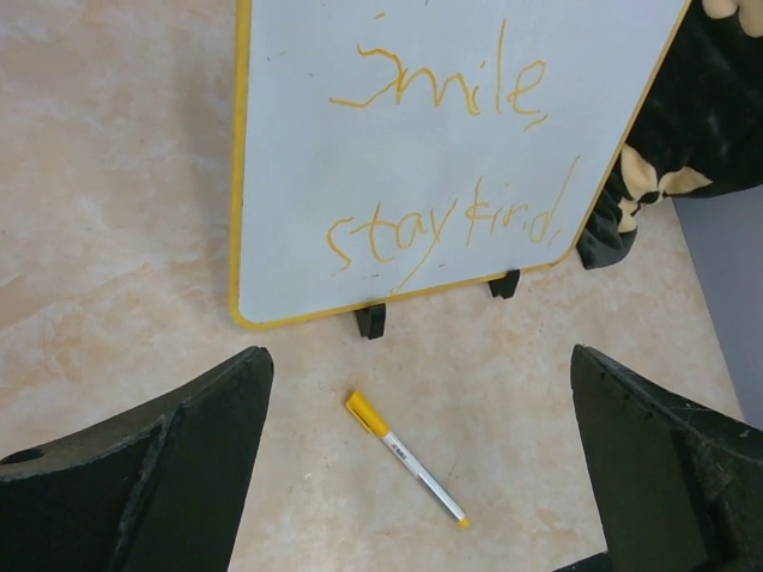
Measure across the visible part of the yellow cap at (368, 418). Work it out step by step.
Actual size ≈ 4.1 cm
Edges: (350, 395), (383, 436)
Size in the image = √((383 − 350)² + (436 − 395)²) = 53 px
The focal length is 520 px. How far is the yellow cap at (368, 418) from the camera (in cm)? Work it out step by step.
Distance from the camera = focal length × actual size ÷ size in the image = 520 × 4.1 ÷ 53 = 40.2 cm
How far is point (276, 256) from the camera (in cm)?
32.9
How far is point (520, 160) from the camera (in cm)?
40.5
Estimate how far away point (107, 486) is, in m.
0.070
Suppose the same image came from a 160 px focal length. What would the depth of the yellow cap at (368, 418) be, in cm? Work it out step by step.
Distance from the camera = focal length × actual size ÷ size in the image = 160 × 4.1 ÷ 53 = 12.4 cm
